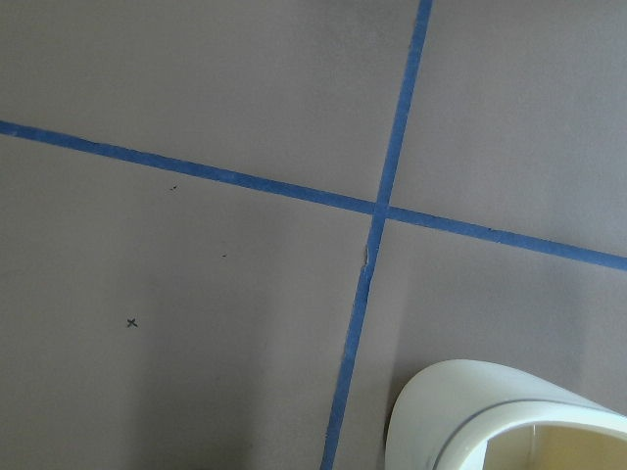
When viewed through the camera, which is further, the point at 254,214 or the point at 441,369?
the point at 254,214

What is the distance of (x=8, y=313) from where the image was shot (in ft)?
1.119

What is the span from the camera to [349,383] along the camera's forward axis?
13.58 inches

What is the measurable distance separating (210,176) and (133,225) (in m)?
0.069

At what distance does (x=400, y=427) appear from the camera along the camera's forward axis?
30.3 cm

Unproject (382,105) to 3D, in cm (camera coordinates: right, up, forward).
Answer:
(5.3, 10.1, 35.5)

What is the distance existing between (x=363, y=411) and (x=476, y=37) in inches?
12.03

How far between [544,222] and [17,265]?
0.406m

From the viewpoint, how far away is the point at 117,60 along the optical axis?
0.352 metres

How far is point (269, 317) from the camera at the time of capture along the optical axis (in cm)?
34.6

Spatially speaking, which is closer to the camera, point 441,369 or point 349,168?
point 441,369

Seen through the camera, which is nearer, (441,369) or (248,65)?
(441,369)

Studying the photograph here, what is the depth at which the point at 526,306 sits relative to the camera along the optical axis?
351mm

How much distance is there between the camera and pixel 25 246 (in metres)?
0.343

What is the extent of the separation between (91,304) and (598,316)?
390 mm

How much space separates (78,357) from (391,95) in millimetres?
313

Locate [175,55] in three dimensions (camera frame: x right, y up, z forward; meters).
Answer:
(-0.108, 0.139, 0.353)

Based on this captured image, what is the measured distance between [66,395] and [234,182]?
0.669 feet

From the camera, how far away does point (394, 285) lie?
1.145ft

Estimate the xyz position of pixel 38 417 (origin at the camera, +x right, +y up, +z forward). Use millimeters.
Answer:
(-207, -138, 338)

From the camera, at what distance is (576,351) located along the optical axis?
1.150ft
